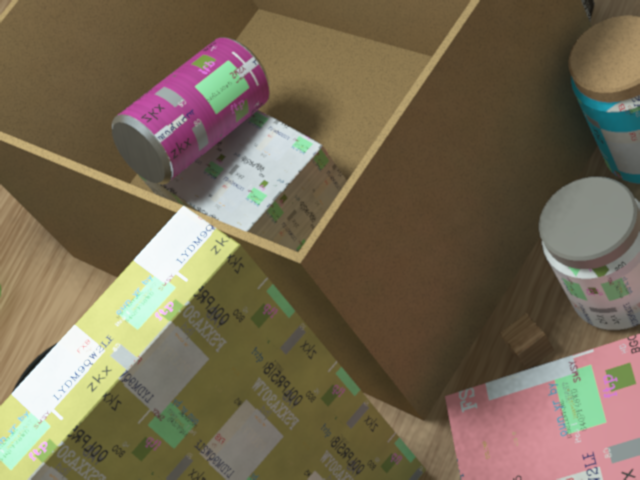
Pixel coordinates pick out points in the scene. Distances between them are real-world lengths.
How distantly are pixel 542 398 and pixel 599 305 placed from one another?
7.5cm

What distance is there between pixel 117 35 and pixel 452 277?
1.327 ft

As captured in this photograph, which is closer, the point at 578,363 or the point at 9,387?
the point at 578,363

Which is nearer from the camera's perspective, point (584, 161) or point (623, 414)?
point (623, 414)

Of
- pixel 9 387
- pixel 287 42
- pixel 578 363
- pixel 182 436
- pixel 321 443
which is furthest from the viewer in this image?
pixel 287 42

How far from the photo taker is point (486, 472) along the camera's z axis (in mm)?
1002

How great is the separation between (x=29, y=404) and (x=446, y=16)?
526 mm

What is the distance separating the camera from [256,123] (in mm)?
1217

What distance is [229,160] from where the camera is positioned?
120.6 centimetres

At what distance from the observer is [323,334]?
102.7 centimetres

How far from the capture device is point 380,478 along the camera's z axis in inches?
39.98

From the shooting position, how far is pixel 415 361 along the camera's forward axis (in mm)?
1040

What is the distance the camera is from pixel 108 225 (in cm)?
112.7

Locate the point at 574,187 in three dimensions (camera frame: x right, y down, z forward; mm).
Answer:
(174, -36, 1011)

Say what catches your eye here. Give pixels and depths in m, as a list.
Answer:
- jar [596, 250]: 0.975 m

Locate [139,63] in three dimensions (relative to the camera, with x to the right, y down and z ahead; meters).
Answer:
(-0.159, -0.155, 1.298)

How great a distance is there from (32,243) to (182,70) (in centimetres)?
27.0

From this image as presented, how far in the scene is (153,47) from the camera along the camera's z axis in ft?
4.282
